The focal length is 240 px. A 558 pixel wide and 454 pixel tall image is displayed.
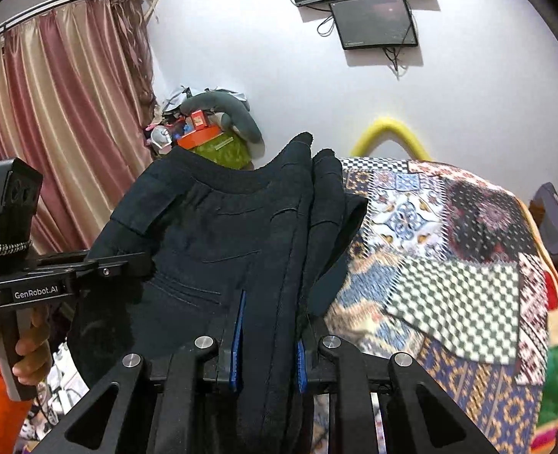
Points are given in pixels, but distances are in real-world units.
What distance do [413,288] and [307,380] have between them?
344 millimetres

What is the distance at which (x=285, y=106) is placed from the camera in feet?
4.466

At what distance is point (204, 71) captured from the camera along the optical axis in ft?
4.624

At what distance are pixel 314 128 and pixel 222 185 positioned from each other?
4.368ft

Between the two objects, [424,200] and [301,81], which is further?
[301,81]

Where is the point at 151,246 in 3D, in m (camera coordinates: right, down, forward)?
(-0.101, 0.015, 0.169)

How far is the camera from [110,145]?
1.261 meters

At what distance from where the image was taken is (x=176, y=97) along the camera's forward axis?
149.2 cm

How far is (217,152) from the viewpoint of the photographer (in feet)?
4.695

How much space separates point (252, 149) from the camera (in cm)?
170.1

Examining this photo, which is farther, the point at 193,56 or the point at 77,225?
the point at 193,56

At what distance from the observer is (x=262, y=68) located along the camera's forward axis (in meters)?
1.238

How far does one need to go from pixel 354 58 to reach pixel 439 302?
1.216 m

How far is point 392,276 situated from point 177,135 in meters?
1.620

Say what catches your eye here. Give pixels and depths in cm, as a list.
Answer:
- patchwork bedspread (442, 235): 41.5 cm
- waistband (224, 177): 20.6 cm

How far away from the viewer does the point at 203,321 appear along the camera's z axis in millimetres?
148

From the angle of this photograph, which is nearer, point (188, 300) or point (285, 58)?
point (188, 300)

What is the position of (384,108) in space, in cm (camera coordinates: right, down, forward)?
(57.6, -64.4, 108.1)
